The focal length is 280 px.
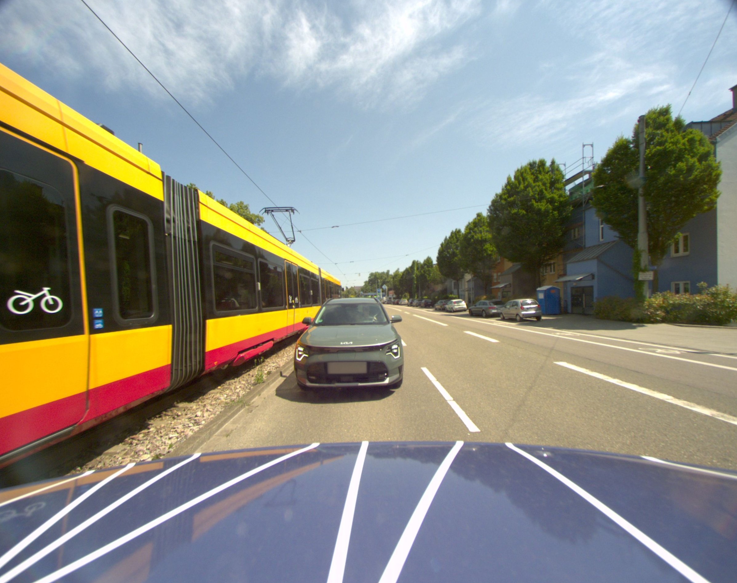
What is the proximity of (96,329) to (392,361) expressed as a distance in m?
3.48

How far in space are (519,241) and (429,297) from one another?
38.8 m

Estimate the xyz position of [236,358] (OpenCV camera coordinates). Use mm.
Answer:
(-2625, 1329, 5476)

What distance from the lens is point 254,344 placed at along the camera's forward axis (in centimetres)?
630

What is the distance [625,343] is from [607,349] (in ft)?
8.37

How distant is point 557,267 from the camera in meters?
27.0

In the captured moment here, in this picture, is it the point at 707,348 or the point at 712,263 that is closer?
the point at 707,348

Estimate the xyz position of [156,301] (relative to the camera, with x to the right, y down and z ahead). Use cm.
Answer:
(-270, 14, 353)

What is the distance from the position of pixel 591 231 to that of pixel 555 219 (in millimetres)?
2576

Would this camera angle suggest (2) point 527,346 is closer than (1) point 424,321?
Yes

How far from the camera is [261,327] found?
6658mm

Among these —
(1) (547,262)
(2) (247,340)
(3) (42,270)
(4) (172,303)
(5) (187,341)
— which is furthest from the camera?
(1) (547,262)

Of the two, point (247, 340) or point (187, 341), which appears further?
point (247, 340)

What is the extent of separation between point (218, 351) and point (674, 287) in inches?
937

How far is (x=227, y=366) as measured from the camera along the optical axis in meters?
5.02

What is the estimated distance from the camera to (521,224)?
23592 mm

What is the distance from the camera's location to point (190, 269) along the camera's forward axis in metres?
4.32

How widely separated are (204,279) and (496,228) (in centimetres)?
2615

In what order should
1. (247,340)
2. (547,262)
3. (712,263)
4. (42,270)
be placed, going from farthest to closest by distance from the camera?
(547,262) → (712,263) → (247,340) → (42,270)

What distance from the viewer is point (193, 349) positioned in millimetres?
4277

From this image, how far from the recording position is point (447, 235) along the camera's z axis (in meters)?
47.6

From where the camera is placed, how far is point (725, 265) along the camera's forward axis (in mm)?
14608

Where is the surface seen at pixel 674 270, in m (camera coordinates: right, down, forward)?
(17.88, -1.17, 16.63)
